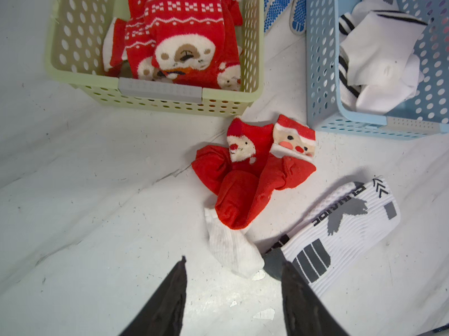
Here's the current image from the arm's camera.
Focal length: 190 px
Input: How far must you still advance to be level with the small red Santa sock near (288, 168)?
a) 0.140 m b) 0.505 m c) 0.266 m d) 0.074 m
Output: a
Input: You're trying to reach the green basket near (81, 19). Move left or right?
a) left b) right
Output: a
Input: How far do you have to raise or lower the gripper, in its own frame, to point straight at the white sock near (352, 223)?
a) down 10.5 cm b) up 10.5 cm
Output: a
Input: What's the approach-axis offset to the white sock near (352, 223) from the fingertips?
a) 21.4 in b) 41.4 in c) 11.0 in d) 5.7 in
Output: d
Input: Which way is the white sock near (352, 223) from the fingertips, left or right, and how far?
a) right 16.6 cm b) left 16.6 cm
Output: a
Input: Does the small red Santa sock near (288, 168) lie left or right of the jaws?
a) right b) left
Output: a
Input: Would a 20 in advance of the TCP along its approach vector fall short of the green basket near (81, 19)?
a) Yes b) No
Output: b
